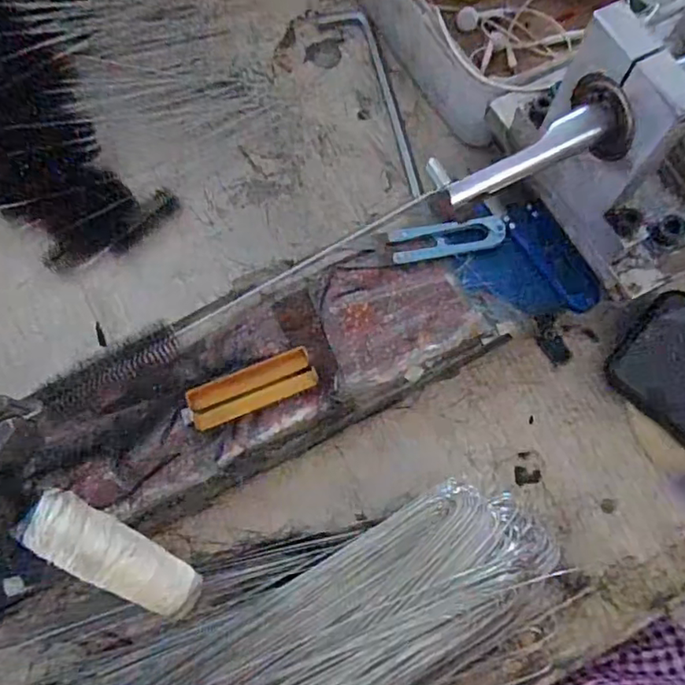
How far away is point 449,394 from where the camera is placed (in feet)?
1.259

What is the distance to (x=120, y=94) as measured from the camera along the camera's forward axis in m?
0.438

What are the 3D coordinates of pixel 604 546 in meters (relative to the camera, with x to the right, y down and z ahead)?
(0.159, 0.123, 0.355)

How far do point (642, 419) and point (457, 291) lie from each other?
0.146 meters

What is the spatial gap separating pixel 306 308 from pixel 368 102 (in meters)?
0.190

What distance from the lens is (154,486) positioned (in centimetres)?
32.4

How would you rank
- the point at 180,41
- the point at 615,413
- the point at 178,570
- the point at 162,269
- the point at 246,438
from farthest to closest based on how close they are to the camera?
the point at 180,41 > the point at 162,269 > the point at 615,413 > the point at 246,438 > the point at 178,570

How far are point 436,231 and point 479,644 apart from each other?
245 mm

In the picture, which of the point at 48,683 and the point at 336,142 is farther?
the point at 336,142

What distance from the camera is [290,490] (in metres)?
0.367

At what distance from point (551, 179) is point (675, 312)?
0.128 m

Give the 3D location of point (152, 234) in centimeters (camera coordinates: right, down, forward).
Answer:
(-13.6, -7.8, 42.0)

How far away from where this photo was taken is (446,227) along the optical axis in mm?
365

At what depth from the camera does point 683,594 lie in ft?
1.129

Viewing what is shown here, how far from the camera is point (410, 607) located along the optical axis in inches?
12.48

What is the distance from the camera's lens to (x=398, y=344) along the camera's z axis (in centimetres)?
34.7

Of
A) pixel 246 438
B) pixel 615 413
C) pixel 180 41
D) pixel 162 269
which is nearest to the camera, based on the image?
pixel 246 438

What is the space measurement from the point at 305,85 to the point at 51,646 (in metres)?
0.419

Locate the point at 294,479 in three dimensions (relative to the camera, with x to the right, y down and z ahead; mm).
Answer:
(-30, 86, 368)

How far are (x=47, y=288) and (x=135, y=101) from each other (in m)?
0.155

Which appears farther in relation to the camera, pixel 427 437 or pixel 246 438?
pixel 427 437

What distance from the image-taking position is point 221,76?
452 millimetres

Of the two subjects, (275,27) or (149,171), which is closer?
(149,171)
